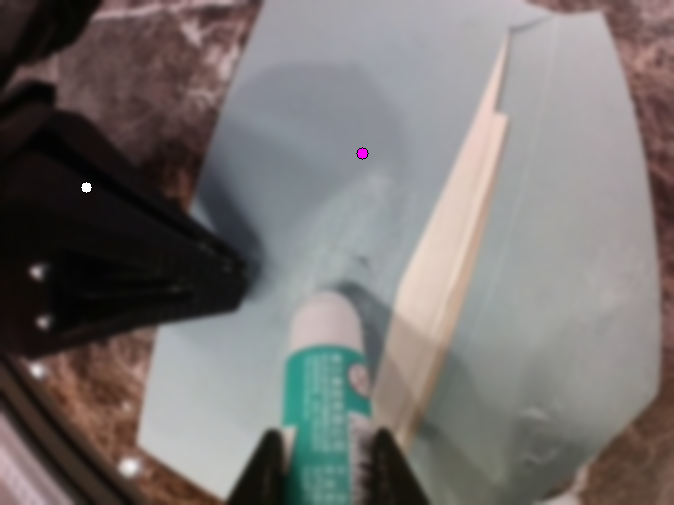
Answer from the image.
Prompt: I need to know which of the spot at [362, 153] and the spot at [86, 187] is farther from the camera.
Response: The spot at [362, 153], by depth.

